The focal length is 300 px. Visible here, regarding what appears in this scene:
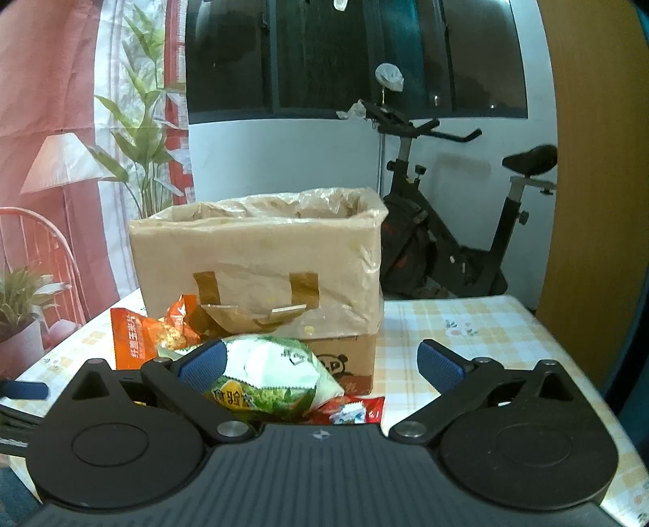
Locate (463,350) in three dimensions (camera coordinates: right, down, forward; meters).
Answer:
(0.210, 0.121, 0.402)

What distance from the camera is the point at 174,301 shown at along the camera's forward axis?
0.329 metres

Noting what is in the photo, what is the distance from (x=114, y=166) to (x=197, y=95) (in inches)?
32.24

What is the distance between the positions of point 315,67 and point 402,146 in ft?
2.483

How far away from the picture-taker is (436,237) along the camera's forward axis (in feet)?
4.163

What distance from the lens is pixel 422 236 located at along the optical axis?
1316 mm

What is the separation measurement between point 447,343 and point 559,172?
518 mm

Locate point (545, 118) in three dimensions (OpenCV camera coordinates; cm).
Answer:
(92.2, -61.5, 87.7)

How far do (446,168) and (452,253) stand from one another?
590 mm

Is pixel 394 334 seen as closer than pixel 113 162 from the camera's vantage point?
Yes

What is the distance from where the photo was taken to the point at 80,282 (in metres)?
0.539

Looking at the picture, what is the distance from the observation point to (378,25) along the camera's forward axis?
150.3cm

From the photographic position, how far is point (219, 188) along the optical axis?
1221 millimetres

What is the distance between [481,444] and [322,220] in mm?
245

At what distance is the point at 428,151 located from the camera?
1437 millimetres

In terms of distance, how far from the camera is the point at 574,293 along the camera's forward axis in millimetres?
550

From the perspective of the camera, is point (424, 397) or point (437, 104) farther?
point (437, 104)

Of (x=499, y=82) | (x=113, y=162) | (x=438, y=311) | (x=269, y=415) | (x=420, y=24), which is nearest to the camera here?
(x=269, y=415)

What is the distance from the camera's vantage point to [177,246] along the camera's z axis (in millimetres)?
301

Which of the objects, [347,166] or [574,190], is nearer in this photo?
[574,190]

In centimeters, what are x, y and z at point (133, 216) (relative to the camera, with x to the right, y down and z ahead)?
(-50.1, -14.0, 69.1)

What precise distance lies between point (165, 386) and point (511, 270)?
4.723ft

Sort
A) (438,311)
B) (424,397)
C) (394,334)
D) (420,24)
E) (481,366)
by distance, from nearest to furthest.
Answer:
(481,366) → (424,397) → (394,334) → (438,311) → (420,24)
